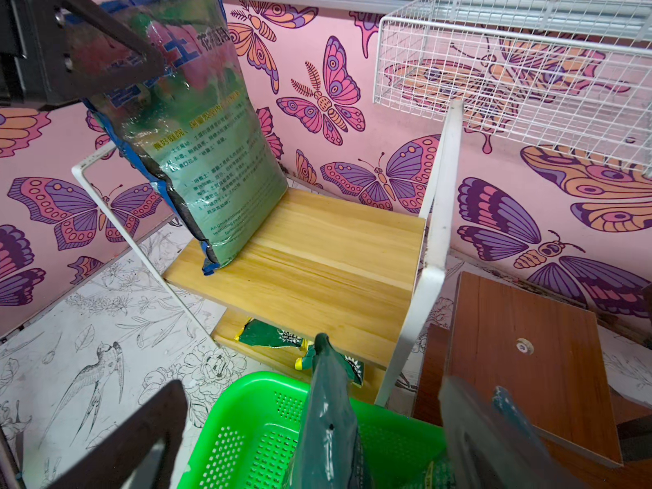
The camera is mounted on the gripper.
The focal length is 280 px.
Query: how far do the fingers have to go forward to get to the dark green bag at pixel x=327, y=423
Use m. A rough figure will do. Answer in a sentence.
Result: The forward offset of the dark green bag at pixel x=327, y=423 from the gripper's fingertips along the approach axis is 0.03m.
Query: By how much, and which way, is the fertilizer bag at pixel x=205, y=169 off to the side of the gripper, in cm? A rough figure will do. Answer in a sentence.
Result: The left-right offset of the fertilizer bag at pixel x=205, y=169 with respect to the end effector is 11cm left.
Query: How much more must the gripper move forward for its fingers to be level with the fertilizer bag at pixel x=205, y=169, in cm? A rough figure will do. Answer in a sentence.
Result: Along where the gripper points, the separation between its tips and the fertilizer bag at pixel x=205, y=169 is 21cm.
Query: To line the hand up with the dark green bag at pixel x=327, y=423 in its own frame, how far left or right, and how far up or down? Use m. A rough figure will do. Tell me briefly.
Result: It's 0.01m right and 0.07m down.
